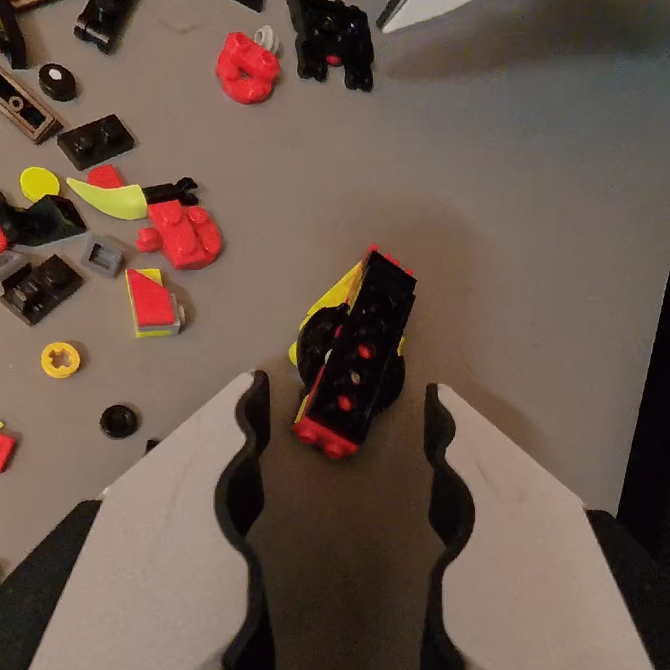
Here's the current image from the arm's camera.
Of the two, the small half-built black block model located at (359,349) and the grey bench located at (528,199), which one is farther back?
the grey bench

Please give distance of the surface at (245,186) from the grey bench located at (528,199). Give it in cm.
~11.2 centimeters

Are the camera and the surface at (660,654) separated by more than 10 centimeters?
no

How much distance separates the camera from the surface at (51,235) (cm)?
~14.3 centimeters

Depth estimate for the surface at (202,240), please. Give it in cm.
~15.7 centimeters

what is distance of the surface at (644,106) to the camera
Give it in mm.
~287 millimeters

